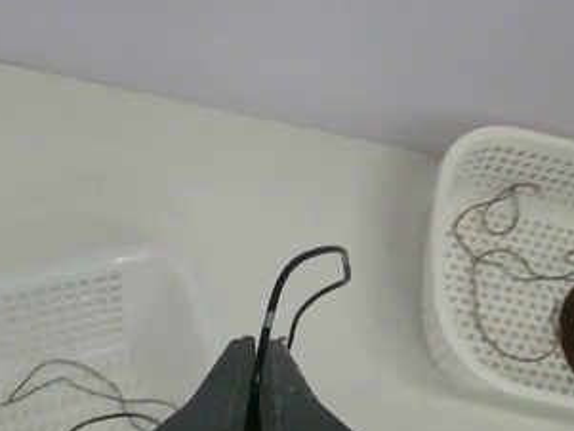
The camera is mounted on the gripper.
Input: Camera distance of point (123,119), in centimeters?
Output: 68 centimeters
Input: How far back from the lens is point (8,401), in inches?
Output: 21 inches
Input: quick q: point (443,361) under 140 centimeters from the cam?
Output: yes
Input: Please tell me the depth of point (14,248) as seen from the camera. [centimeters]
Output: 60 centimeters
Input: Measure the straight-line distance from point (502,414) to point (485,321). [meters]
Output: 0.08 meters
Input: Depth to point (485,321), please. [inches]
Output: 26 inches
